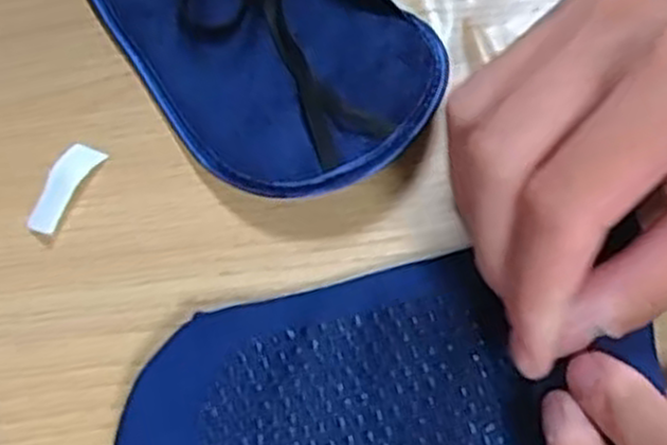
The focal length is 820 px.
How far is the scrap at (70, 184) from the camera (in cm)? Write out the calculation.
Opposite edges: (90, 146), (31, 233)
True span ≈ 3.5 cm
Apparent span = √((90 − 31)² + (233 − 146)²) = 105 px
Depth = focal length × true span / apparent span = 820 × 3.5 / 105 = 27.3 cm
